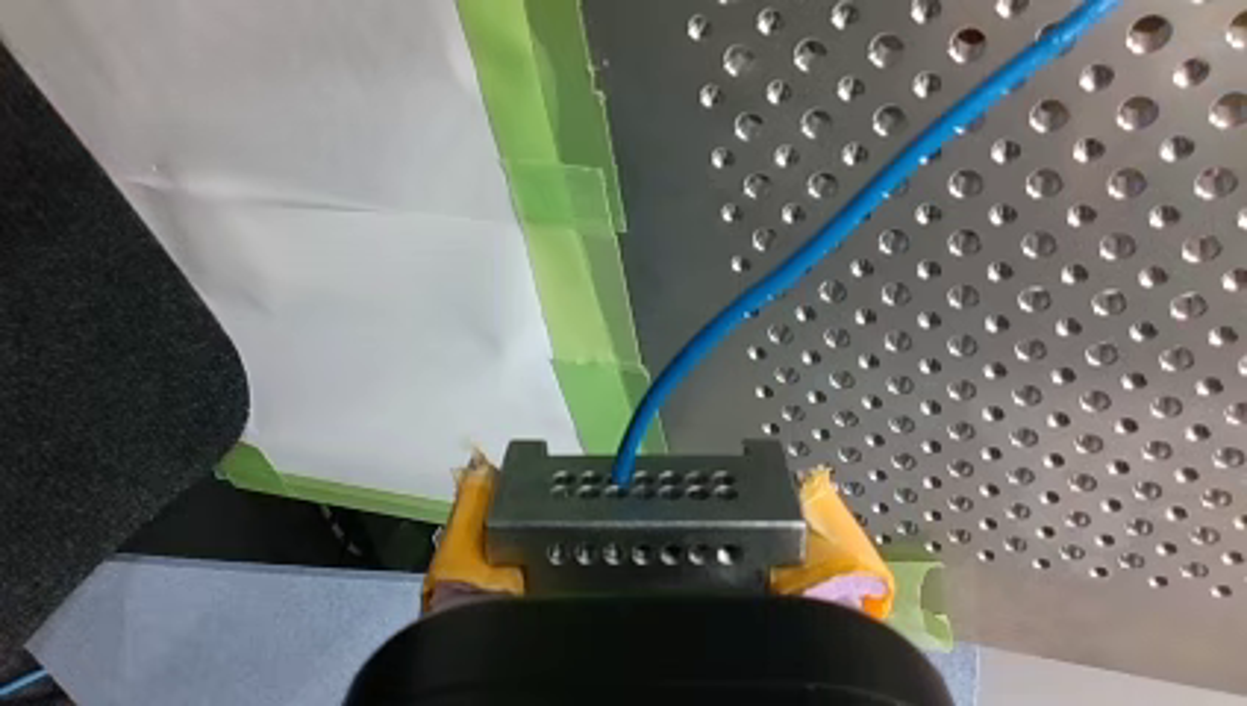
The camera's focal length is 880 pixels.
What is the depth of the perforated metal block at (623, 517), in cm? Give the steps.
Real size ≈ 4.1 cm
Edge pixels: (489, 517), (801, 517)
Apparent size = 801 − 489 = 312 px
Distance = focal length × real size / apparent size = 880 × 4.1 / 312 = 11.6 cm
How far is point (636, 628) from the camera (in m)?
0.081
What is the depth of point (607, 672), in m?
0.076
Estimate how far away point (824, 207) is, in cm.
27.3
